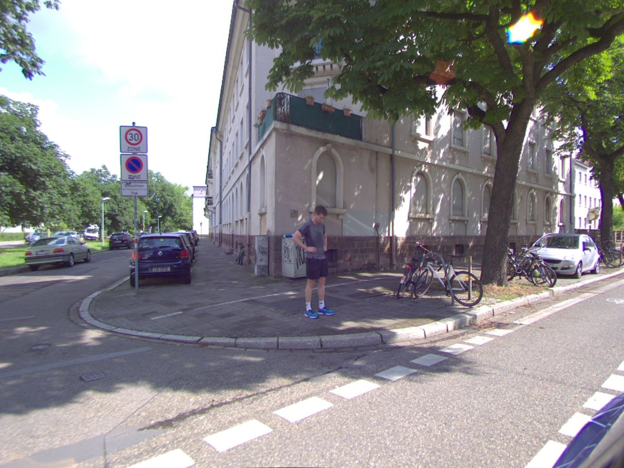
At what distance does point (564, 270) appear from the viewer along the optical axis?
1328 cm

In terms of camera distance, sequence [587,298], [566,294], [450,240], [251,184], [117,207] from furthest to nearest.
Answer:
1. [117,207]
2. [450,240]
3. [251,184]
4. [566,294]
5. [587,298]

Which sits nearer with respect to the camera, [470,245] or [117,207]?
[470,245]

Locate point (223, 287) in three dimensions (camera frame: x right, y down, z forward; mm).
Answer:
(-2166, 1255, 9354)

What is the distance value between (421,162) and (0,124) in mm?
22049

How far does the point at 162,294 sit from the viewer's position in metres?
8.49

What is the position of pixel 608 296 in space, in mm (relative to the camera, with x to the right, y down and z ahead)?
(6965, 1427, 9546)

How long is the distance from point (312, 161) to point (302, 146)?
1.76 feet

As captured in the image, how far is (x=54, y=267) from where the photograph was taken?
17182 mm

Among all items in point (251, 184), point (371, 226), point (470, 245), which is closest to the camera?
point (371, 226)

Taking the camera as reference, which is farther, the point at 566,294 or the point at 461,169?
the point at 461,169

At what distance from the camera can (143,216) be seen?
64.2m

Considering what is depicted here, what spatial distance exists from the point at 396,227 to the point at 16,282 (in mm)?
12238

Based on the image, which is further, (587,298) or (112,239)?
(112,239)

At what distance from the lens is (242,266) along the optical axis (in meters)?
14.0

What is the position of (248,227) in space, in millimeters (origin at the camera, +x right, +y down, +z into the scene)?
(-2516, -249, 15169)

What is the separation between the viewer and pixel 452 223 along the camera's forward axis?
17148 millimetres

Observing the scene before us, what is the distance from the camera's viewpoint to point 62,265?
58.3 feet

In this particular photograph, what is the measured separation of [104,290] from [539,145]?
2509 cm

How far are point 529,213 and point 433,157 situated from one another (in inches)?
426

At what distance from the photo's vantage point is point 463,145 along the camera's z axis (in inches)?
693

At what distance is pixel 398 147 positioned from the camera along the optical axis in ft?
46.9

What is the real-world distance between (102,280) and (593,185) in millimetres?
65337
